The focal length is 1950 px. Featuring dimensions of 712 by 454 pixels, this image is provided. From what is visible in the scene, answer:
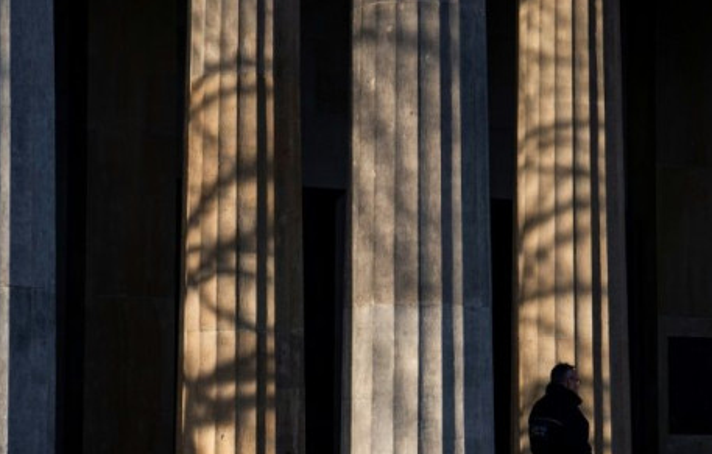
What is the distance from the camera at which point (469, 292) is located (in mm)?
18532

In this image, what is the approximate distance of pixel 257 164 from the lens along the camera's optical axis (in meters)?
22.5

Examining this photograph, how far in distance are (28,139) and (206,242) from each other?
564 cm

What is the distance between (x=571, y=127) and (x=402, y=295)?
692cm

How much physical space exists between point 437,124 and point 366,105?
0.72m

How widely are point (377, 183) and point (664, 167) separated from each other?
42.8 ft

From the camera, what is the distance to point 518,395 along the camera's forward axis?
964 inches

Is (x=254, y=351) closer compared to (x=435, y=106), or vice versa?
(x=435, y=106)

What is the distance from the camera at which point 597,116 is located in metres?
24.9

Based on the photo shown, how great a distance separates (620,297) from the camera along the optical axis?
24846 mm

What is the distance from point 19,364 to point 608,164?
34.6 feet

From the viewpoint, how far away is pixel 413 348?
18.2 m

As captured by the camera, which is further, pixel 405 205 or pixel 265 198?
pixel 265 198

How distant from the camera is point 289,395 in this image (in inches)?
882

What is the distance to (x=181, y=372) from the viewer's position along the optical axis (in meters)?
22.3

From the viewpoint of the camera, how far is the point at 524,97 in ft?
81.3

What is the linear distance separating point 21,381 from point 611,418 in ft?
33.2

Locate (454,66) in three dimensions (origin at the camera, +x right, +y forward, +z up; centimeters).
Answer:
(94, 1871, 153)

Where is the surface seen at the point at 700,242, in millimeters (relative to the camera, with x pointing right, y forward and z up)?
(5446, 30798, -245)

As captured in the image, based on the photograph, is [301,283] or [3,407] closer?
[3,407]

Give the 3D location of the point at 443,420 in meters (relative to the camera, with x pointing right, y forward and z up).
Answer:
(0.81, 18.14, -1.80)
